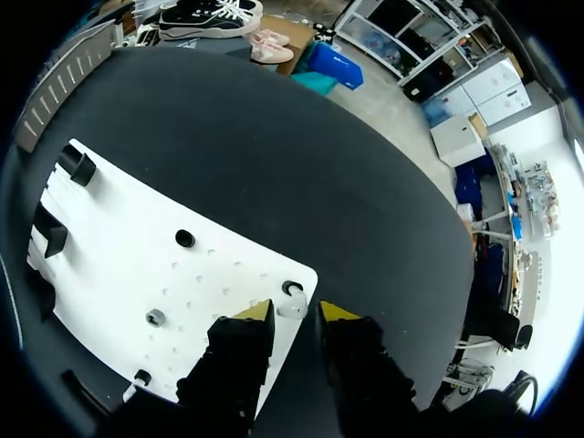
camera to the small white earbud at (292,307) distance pls
No need to be exact.
Answer:
It's 129 mm away.
I want to know how far point (423,133) is from the camera. No need to be exact.
Answer:
The camera is 1762 mm from point (423,133).
Where along the depth axis is point (221,125), counting from the camera? No need to be exact.
Answer:
The camera is 144 mm from point (221,125).
What's the length of the vector from the small white earbud at (292,307) to the black socket at (292,288)? No need to be exact.
Answer:
My estimate is 14 mm.
What's nearer the camera in this picture, the black socket at (292,288) or point (252,87)?
Answer:
The black socket at (292,288).
what depth is point (369,139) at
No need to be exact.
Answer:
Somewhere near 207 mm.
